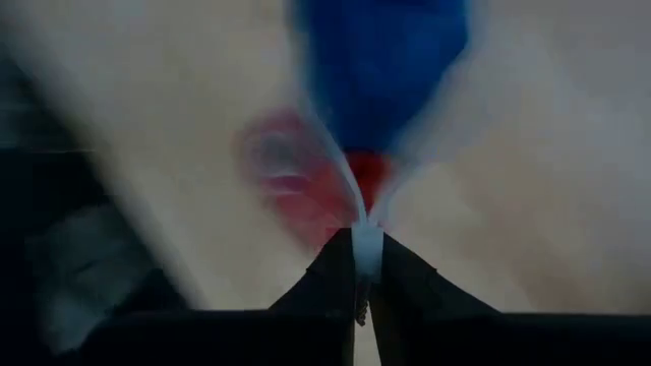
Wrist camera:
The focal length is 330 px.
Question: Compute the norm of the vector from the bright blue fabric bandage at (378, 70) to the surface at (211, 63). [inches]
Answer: 5.7 inches.

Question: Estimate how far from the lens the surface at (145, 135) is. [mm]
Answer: 290 millimeters.

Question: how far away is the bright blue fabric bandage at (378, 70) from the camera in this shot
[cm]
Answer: 27.7 centimeters.

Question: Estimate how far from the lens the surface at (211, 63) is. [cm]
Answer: 28.6 centimeters.

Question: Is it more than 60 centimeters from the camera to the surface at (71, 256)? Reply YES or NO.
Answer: NO.

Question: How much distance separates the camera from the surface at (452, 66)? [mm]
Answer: 278 millimeters.

